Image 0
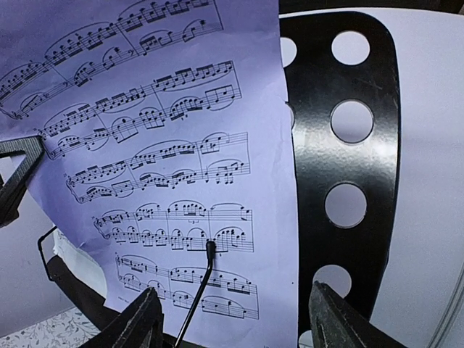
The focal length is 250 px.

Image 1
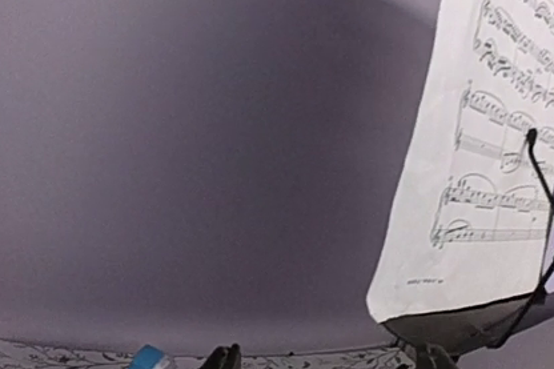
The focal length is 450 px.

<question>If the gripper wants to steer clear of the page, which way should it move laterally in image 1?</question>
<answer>left</answer>
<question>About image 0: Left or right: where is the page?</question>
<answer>left</answer>
